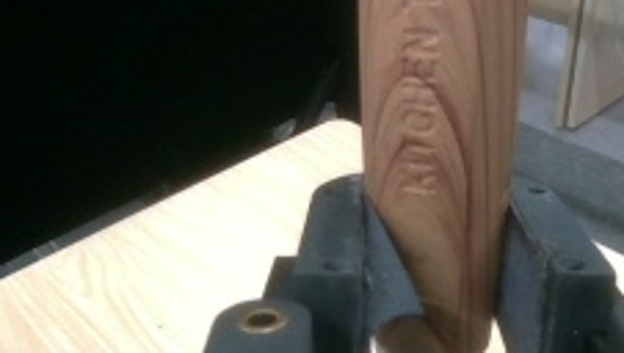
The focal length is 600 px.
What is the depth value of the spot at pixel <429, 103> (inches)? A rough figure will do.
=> About 3 inches.
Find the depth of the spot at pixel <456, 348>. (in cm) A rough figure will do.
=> About 9 centimeters.
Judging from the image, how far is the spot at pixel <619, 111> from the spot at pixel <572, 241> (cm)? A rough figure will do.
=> About 231 centimeters.
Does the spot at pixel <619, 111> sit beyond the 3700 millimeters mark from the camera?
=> Nope.
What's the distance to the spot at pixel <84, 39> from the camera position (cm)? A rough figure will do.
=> About 106 centimeters.
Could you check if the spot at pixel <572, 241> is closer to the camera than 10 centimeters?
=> Yep.
